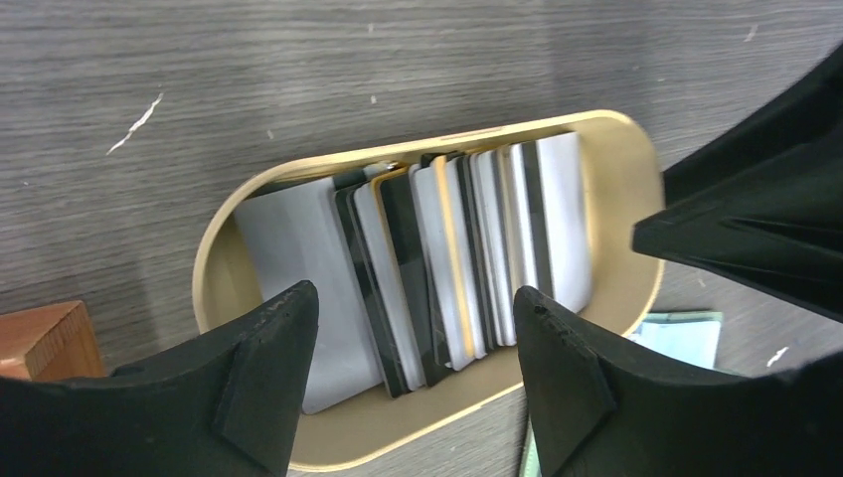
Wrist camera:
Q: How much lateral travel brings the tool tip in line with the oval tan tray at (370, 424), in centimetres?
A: About 1.7 cm left.
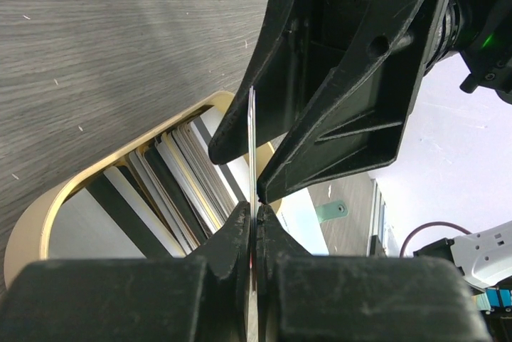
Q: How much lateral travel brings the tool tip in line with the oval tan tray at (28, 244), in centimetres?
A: About 7.8 cm left.
